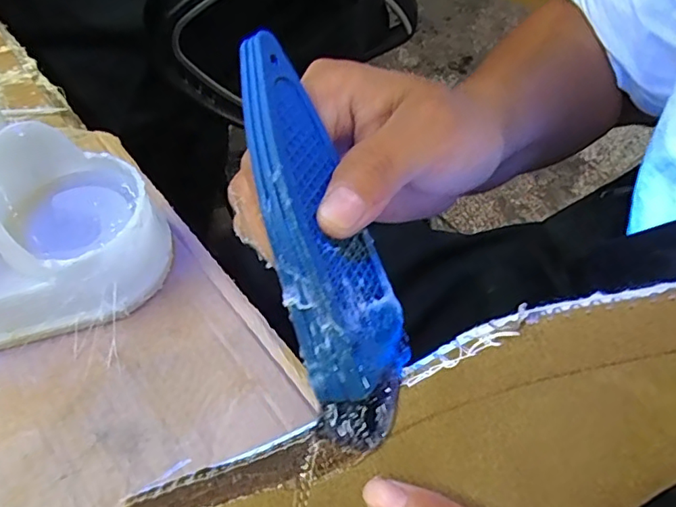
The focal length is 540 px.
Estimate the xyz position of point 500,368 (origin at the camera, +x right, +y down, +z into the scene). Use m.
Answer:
(0.047, 0.034, 0.162)

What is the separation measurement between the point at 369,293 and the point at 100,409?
0.194m

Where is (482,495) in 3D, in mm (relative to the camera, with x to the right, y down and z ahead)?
(41, 69, 158)

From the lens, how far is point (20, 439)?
0.934 feet

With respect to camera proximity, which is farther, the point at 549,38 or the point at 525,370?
the point at 549,38

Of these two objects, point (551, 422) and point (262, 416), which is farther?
point (262, 416)

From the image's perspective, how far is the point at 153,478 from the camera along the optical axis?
0.280 m

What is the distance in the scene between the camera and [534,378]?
0.511 feet

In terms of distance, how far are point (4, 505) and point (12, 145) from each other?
0.189 meters

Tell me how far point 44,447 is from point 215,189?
639mm

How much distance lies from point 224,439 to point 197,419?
0.019m

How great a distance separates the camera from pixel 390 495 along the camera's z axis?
160mm

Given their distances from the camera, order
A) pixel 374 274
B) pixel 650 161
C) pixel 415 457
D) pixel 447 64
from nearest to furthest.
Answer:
pixel 415 457 → pixel 374 274 → pixel 650 161 → pixel 447 64

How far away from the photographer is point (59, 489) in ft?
0.898

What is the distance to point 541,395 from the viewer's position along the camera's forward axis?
0.504ft

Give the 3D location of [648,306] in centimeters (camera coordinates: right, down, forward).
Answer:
(8.4, 1.4, 15.1)

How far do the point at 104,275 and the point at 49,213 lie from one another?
0.064 m

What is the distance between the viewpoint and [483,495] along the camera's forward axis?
0.517 ft

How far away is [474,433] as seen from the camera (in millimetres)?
161

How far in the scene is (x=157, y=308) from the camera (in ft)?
1.091

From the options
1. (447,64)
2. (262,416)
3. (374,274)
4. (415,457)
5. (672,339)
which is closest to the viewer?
(672,339)

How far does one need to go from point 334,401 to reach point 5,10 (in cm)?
62.6

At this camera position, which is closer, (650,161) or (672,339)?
(672,339)
